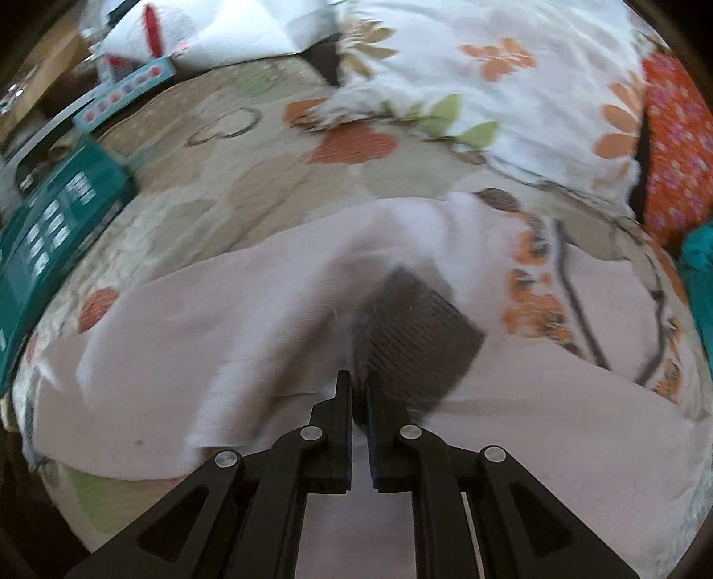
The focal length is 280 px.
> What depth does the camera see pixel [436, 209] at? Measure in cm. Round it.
18 cm, roughly.
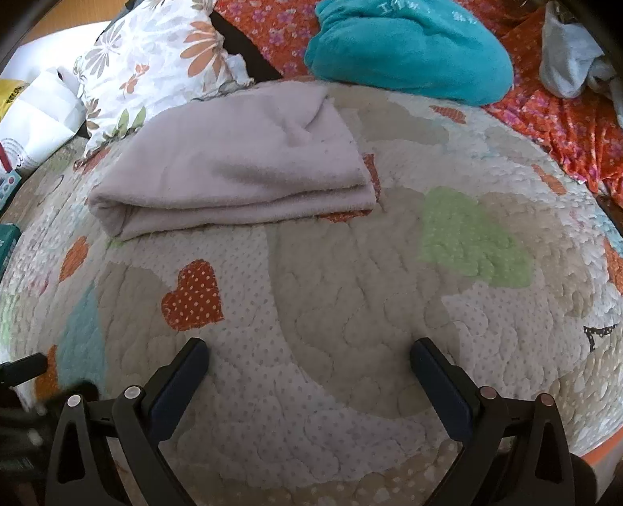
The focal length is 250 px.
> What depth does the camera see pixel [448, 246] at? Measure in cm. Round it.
13 cm, roughly.
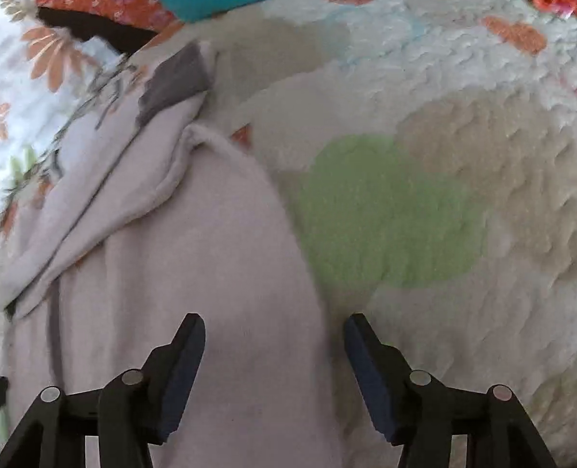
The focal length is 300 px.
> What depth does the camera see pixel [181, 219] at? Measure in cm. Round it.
18 cm, roughly.
